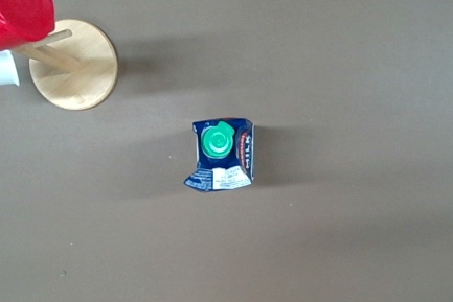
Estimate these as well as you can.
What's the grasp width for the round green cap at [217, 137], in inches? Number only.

1.2

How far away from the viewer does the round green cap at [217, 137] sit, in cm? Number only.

40.4

